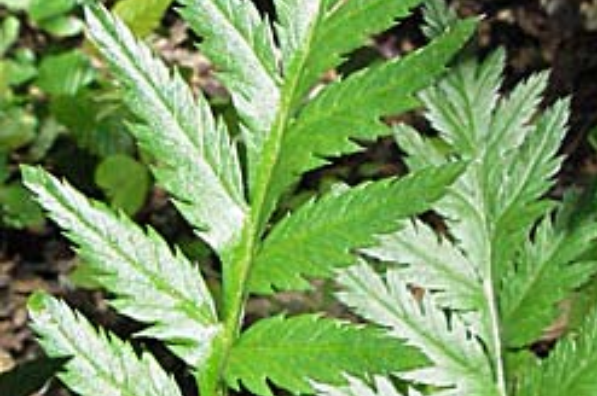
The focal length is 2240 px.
To grasp the fern-like leaf @ (x=177, y=136), the gripper must open about 1.7 centimetres.
The actual length of the fern-like leaf @ (x=177, y=136) is close to 6.0 centimetres.
The camera depth at the fern-like leaf @ (x=177, y=136) is 50.0 centimetres.
